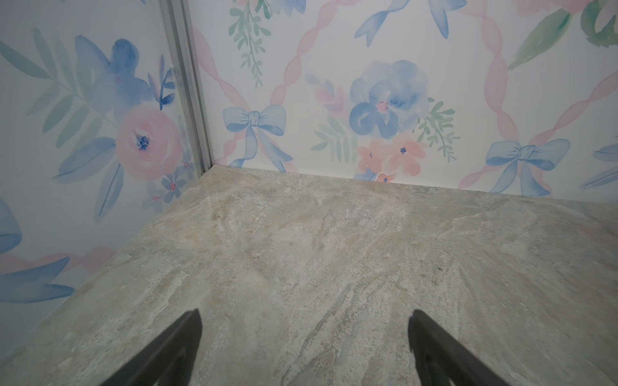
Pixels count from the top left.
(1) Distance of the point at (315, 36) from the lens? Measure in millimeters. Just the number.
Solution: 390
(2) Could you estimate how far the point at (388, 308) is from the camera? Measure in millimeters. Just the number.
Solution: 232
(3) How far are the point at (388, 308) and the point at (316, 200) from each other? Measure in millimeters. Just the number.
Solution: 210
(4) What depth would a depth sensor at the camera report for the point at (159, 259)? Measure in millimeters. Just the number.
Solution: 279
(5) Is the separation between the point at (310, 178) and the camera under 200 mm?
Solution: no
